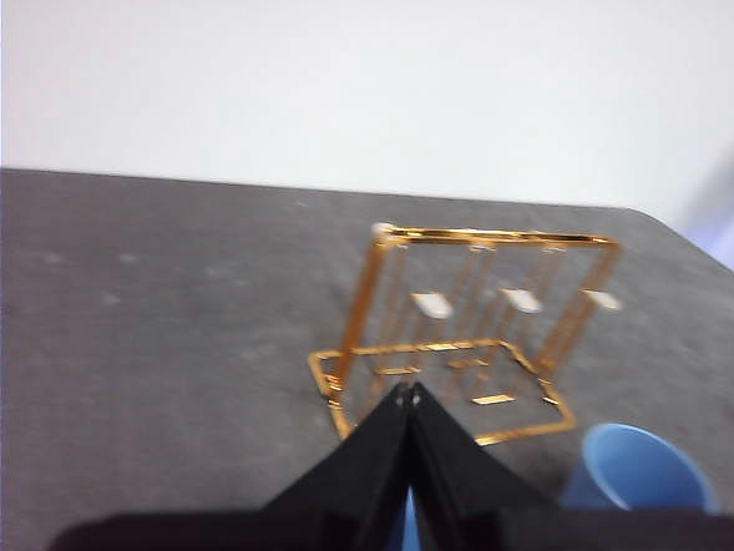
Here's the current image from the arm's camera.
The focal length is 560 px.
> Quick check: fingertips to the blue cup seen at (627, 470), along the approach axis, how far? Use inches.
Approx. 8in.
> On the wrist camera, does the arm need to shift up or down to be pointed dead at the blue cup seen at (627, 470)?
Down.
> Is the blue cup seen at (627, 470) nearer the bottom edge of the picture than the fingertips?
Yes.
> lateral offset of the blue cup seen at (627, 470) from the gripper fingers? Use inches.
Right by 6in.
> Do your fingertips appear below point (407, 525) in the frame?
No.
